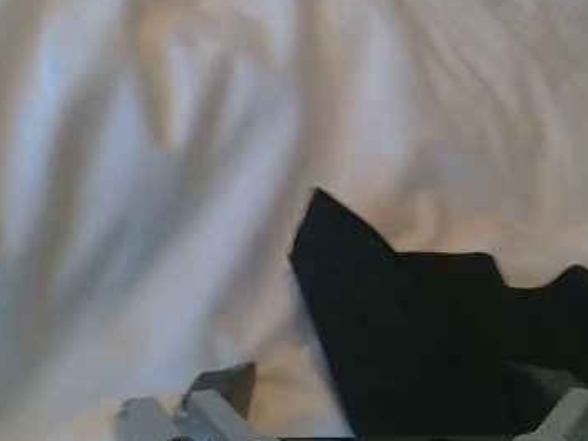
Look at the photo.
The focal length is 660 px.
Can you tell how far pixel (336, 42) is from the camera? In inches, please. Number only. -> 13.2
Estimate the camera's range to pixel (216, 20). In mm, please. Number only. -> 287
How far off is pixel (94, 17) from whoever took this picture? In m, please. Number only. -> 0.237
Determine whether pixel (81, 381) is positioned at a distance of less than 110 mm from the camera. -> no
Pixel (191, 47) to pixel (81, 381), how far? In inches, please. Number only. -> 5.3
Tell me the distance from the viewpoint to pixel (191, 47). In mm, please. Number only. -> 258
